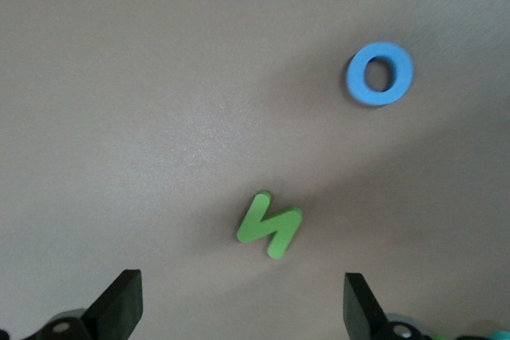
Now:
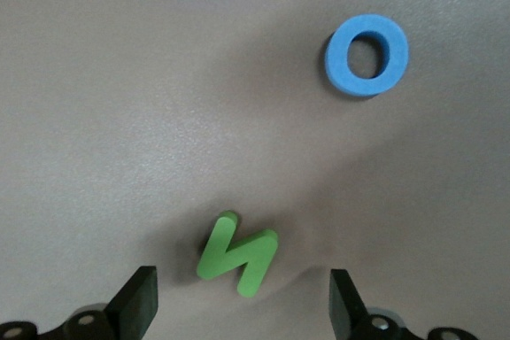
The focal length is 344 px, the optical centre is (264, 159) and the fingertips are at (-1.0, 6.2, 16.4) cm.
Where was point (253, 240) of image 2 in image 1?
[282, 213]
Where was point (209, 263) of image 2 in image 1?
[247, 229]
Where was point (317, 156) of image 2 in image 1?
[336, 150]
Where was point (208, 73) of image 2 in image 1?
[255, 81]
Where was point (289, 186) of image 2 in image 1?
[313, 173]
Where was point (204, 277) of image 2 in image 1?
[242, 240]
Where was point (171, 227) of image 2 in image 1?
[218, 200]
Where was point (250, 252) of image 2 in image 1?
[279, 223]
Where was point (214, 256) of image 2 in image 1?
[251, 224]
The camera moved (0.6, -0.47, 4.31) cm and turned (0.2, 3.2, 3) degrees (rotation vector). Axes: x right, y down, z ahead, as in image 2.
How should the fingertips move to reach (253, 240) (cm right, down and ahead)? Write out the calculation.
Match in image 1: (282, 213)
Lens distortion: small
With the camera's turn undone = (282, 213) rotated by (-0.2, -3.2, -3) degrees = (266, 214)
Shift in y = 214 − 240 = -26 px
Pixels from centre = 214 − 159 = 55 px
Depth = (focal length × move down − pixels from centre × move ahead) / shift = (344 × (-0.47) − 55 × 4.31) / (-26) = (-161.68 − 237.05) / (-26) = -398.73 / (-26) = 15.3 cm
Right of the camera = (x − centre x) × depth / focal length = (253 − 264) × 15.3 / 344 = -0.5 cm
Down from the camera = (y − centre y) × depth / focal length = (240 − 159) × 15.3 / 344 = 3.6 cm
Offset = (right, down, depth) − fingertips = (-0.5, 3.6, 15.3) − (-1.0, 6.2, 16.4) = (0.5, -2.6, -1.1) cm
Between the fingers? no
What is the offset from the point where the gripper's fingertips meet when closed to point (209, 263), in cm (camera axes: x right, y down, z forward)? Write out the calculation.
Match in image 1: (247, 229)
Lens distortion: small
With the camera's turn undone = (247, 229) rotated by (-0.2, -3.2, -3) degrees = (231, 232)
Shift in y = 232 − 263 = -31 px
Pixels from centre = 232 − 159 = 73 px
Depth = (focal length × move down − pixels from centre × move ahead) / shift = (344 × (-0.47) − 73 × 4.31) / (-31) = (-161.68 − 314.63) / (-31) = -476.31 / (-31) = 15.4 cm
Right of the camera = (x − centre x) × depth / focal length = (209 − 264) × 15.4 / 344 = -2.5 cm
Down from the camera = (y − centre y) × depth / focal length = (263 − 159) × 15.4 / 344 = 4.7 cm
Offset = (right, down, depth) − fingertips = (-2.5, 4.7, 15.4) − (-1.0, 6.2, 16.4) = (-1.5, -1.5, -1.0) cm
Between the fingers? maybe
